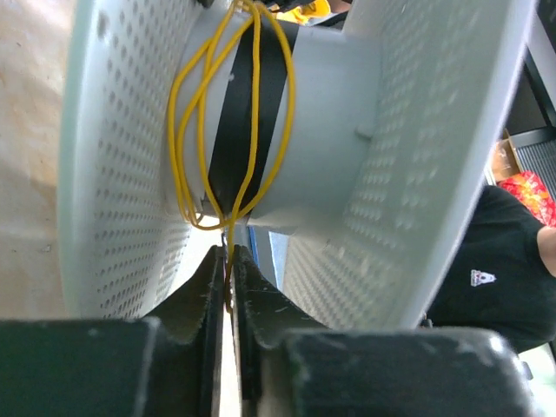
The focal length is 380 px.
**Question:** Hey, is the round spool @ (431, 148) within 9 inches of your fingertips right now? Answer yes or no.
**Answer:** Yes

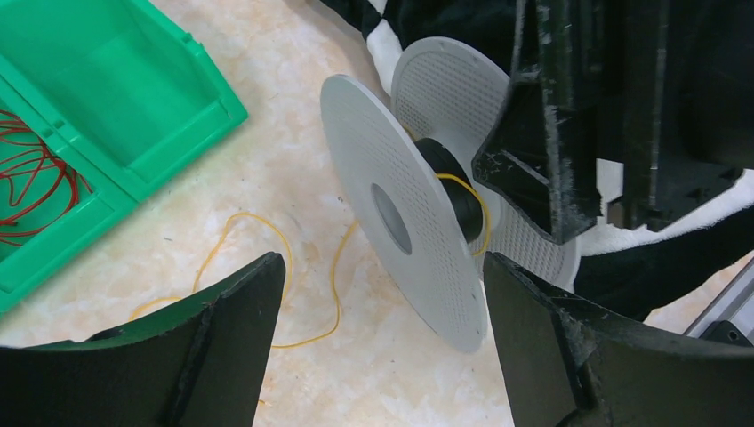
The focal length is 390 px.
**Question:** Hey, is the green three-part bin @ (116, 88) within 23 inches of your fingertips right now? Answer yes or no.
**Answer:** Yes

